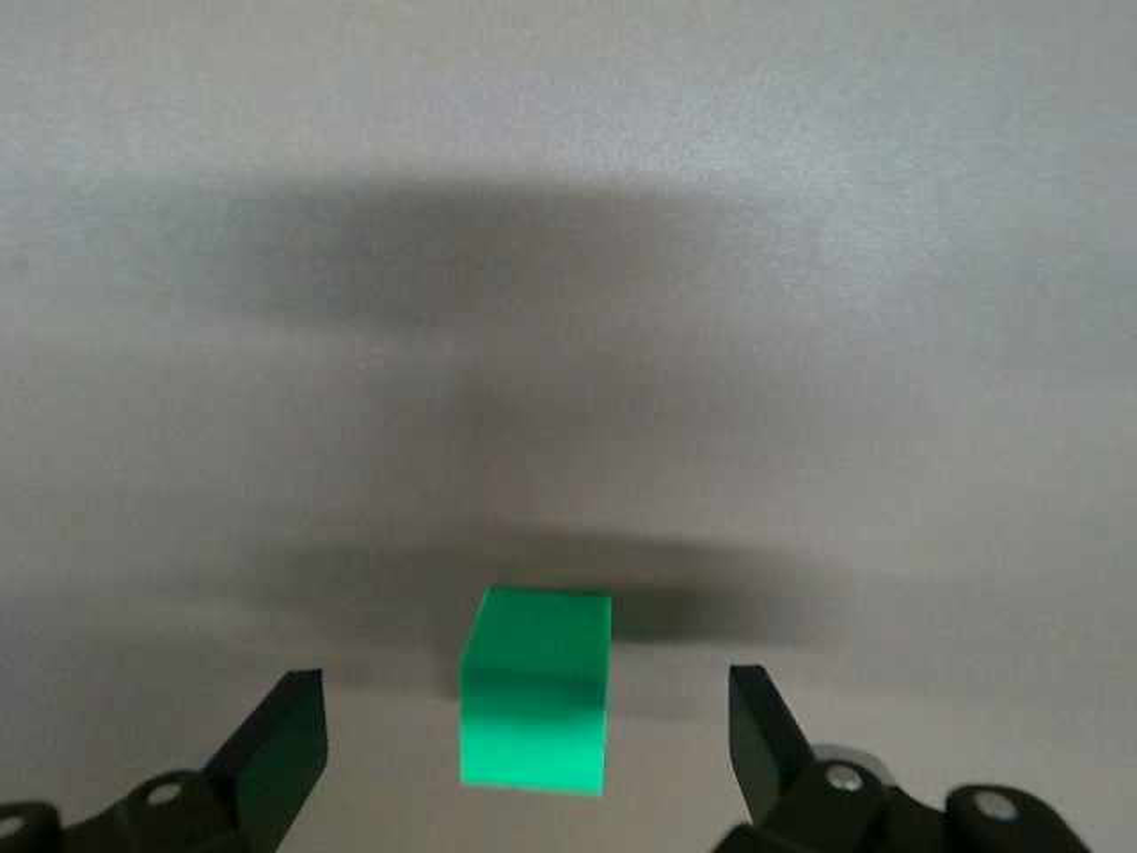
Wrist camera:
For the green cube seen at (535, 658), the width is 3.2cm.
